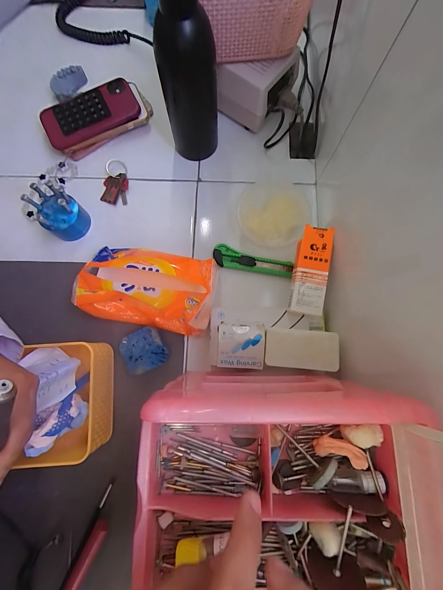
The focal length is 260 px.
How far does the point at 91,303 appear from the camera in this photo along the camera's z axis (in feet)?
1.095

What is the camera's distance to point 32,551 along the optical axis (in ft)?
0.971

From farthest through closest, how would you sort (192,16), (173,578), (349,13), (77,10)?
(77,10) → (349,13) → (192,16) → (173,578)

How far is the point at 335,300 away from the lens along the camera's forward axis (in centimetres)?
34.9

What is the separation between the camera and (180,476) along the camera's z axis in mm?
171

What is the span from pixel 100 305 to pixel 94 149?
0.894 ft

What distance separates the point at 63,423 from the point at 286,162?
19.07 inches

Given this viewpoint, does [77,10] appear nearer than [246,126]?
No

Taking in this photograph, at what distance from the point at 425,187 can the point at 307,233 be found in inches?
6.56

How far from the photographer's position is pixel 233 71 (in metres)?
0.375

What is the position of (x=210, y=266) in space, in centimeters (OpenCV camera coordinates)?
(-1.4, -3.8, 33.4)

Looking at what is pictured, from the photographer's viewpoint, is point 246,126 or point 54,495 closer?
point 54,495

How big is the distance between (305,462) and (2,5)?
0.866m

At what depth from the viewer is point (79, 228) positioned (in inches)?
15.77

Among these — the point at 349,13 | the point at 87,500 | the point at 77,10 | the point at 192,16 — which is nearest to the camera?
the point at 192,16

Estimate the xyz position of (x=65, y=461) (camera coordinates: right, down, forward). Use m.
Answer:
(-0.168, 0.179, 0.275)

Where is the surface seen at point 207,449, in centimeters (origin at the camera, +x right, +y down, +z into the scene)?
(-0.9, 10.6, 17.5)

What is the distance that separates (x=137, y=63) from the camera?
18.68 inches

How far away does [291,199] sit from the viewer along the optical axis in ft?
1.287

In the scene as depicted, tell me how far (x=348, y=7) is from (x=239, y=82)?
0.595 ft

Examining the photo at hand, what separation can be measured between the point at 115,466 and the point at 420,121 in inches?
26.07

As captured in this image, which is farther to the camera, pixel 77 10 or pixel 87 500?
pixel 77 10

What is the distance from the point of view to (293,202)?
391 mm
